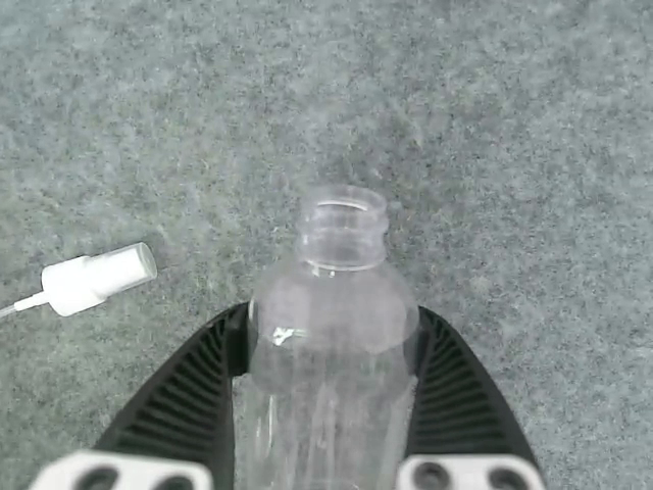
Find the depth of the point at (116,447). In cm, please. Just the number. 7.9
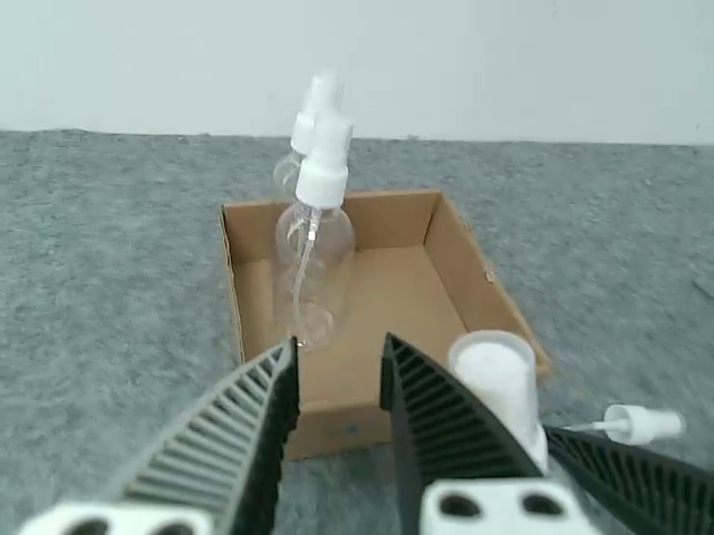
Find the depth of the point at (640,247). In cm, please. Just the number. 47.6
